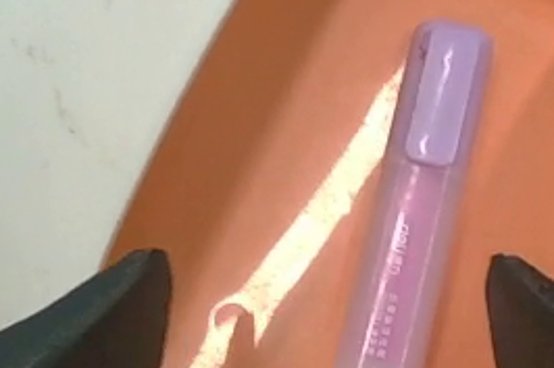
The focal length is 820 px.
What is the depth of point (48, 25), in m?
0.171
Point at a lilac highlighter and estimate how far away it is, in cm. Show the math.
Location: (407, 234)
Opposite edges: (376, 222), (451, 239)
Size in pixels = sqrt((451 - 376)^2 + (239 - 222)^2) = 77 px
Physical size: about 2.1 cm
Distance = focal length * physical size / size in pixels = 820 * 2.1 / 77 = 22.4 cm
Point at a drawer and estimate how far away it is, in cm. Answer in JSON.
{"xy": [309, 354], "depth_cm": 22.3}
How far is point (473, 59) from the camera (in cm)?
23.0
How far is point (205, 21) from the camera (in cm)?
16.8
